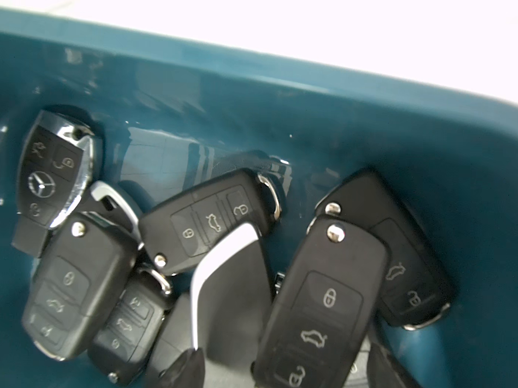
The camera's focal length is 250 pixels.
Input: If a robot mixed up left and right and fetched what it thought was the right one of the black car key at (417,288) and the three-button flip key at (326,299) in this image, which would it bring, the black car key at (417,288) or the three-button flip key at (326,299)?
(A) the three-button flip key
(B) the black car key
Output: A
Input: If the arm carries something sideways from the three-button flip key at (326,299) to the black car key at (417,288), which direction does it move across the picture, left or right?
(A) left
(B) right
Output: B
